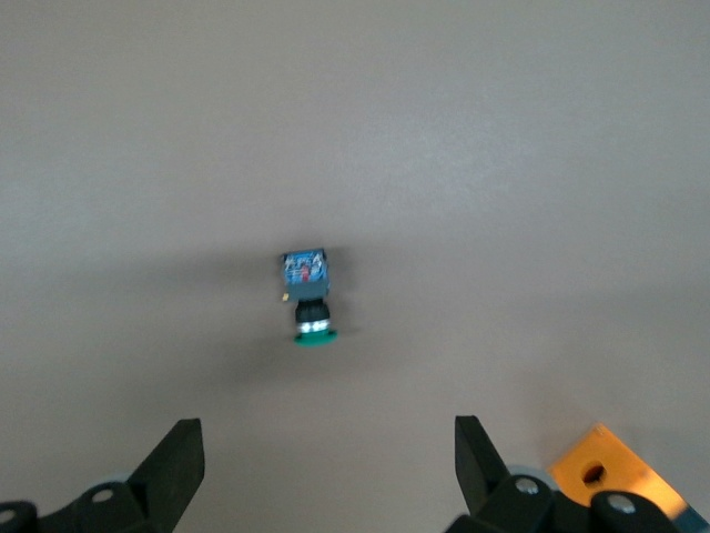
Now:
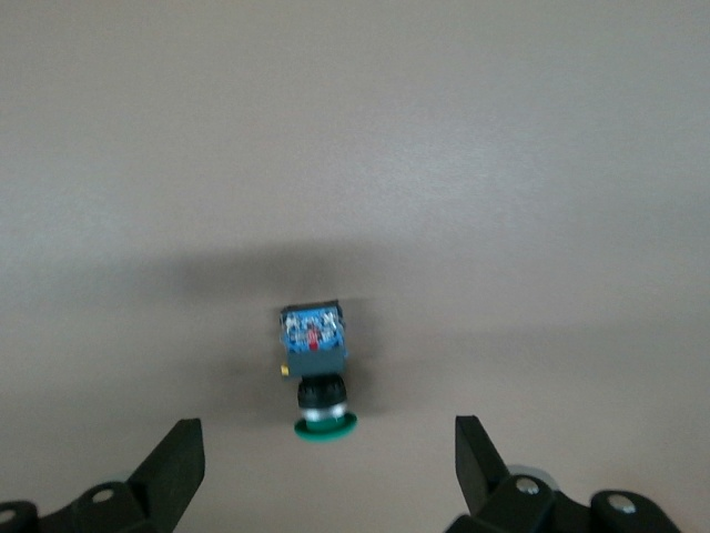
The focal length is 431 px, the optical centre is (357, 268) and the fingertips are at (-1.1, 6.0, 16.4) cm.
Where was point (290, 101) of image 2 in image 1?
[286, 103]
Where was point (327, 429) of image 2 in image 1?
[316, 336]
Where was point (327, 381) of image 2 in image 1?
[316, 303]
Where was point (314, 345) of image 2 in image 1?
[305, 278]
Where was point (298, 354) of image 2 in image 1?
[294, 285]
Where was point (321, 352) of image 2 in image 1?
[310, 283]
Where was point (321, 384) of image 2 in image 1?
[311, 306]
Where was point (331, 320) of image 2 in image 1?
[317, 260]
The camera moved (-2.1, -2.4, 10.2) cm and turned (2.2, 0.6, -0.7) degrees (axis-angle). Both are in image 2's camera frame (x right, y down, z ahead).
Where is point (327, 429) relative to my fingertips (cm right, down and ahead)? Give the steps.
In image 1: (316, 336)
Lens distortion: small
Corrected for the turn = (316, 336) rotated by (-2.2, -0.6, 0.7) degrees = (310, 353)
Shift in y = 353 - 429 = -76 px
Pixels from centre = 353 - 268 = 85 px
Depth = (focal length * move down - pixels from centre * move ahead) / shift = (431 * (-2.4) - 85 * 10.2) / (-76) = (-1034.4 - 867) / (-76) = -1901.4 / (-76) = 25.0 cm
Right of the camera = (x - centre x) * depth / focal length = (327 - 357) * 25.0 / 431 = -1.7 cm
Down from the camera = (y - centre y) * depth / focal length = (429 - 268) * 25.0 / 431 = 9.3 cm
Offset = (right, down, depth) - fingertips = (-1.7, 9.3, 25.0) - (-1.1, 6.0, 16.4) = (-0.6, 3.3, 8.6) cm
Between the fingers? no
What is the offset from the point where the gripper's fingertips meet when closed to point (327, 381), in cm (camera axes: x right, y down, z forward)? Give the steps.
In image 1: (316, 303)
Lens distortion: small
Corrected for the turn = (316, 303) rotated by (-2.2, -0.6, 0.7) degrees = (311, 319)
Shift in y = 319 - 381 = -62 px
Pixels from centre = 319 - 268 = 51 px
Depth = (focal length * move down - pixels from centre * move ahead) / shift = (431 * (-2.4) - 51 * 10.2) / (-62) = (-1034.4 - 520.2) / (-62) = -1554.6 / (-62) = 25.1 cm
Right of the camera = (x - centre x) * depth / focal length = (327 - 357) * 25.1 / 431 = -1.7 cm
Down from the camera = (y - centre y) * depth / focal length = (381 - 268) * 25.1 / 431 = 6.6 cm
Offset = (right, down, depth) - fingertips = (-1.7, 6.6, 25.1) - (-1.1, 6.0, 16.4) = (-0.6, 0.6, 8.7) cm
Between the fingers? no
